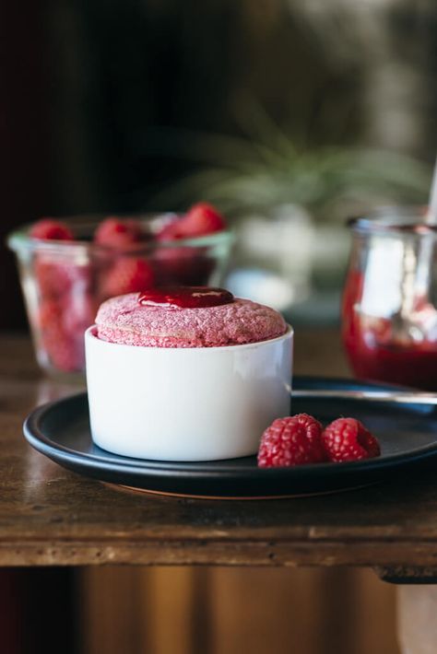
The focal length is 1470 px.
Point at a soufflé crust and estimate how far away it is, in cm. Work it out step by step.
Position in the image: (186, 324)
Endpoints: (96, 322), (286, 326)
Apparent size = √((286 - 96)² + (326 - 322)²) = 190 px
Physical size ≈ 8.0 cm
Depth = focal length × physical size / apparent size = 1470 × 8.0 / 190 = 61.9 cm
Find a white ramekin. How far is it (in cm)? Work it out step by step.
Position in the image: (186, 398)
Endpoints: (90, 402), (288, 392)
Apparent size = √((288 - 90)² + (402 - 392)²) = 198 px
Physical size ≈ 8.3 cm
Depth = focal length × physical size / apparent size = 1470 × 8.3 / 198 = 61.6 cm
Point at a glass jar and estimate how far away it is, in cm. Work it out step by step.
Position in the image: (101, 278)
Endpoints: (26, 308), (230, 232)
Apparent size = √((230 - 26)² + (308 - 232)²) = 218 px
Physical size ≈ 11.6 cm
Depth = focal length × physical size / apparent size = 1470 × 11.6 / 218 = 78.2 cm
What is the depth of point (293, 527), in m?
0.569
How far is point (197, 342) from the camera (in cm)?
61.7
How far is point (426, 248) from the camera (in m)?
0.725
